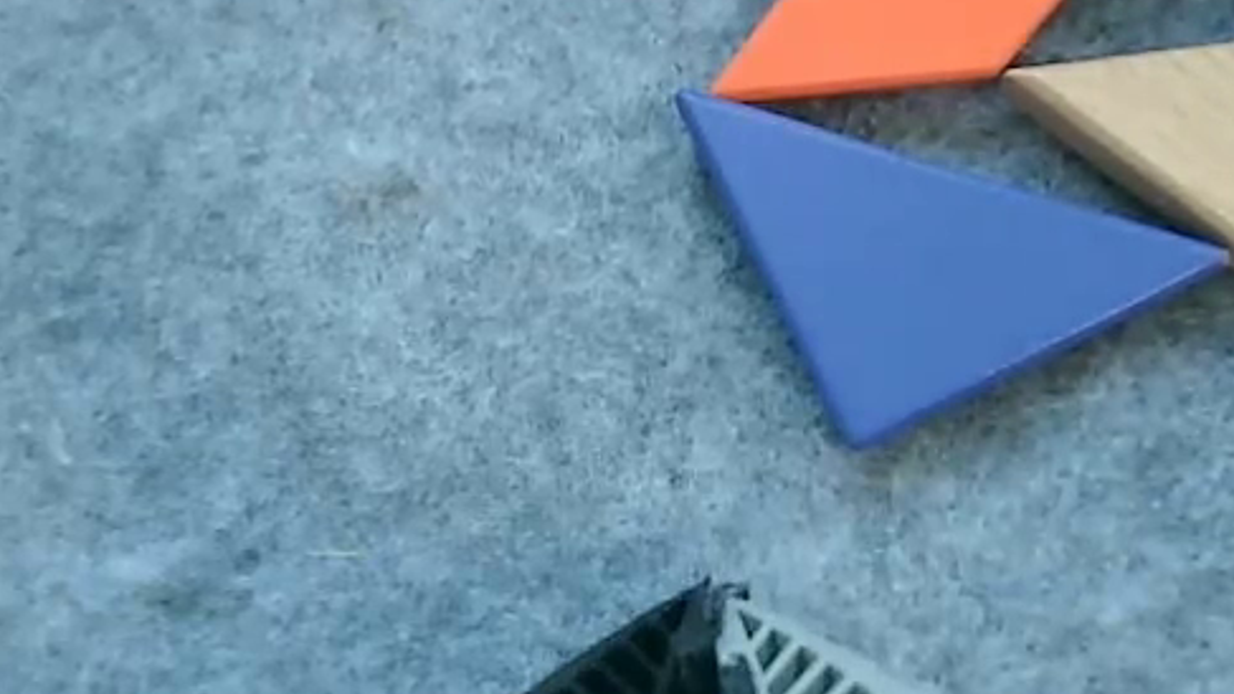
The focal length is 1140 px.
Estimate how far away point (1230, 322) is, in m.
0.131
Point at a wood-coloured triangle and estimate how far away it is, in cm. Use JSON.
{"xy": [1214, 145], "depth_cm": 12.5}
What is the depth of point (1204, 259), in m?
0.124
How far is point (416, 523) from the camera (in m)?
0.140
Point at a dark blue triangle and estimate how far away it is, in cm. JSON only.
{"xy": [948, 272], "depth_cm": 12.6}
